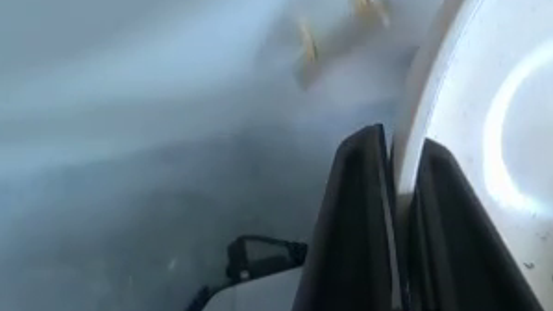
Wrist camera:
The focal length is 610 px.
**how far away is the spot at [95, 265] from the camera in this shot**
That's 90.8 cm.

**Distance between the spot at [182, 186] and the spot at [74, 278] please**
Roughly 20.3 cm in a straight line.

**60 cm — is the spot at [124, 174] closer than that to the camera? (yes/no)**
No.

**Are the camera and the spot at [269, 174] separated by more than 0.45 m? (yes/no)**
Yes.

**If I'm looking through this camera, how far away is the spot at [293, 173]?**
It's 100.9 cm away.

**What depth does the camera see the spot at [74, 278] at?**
I'd say 89.8 cm.

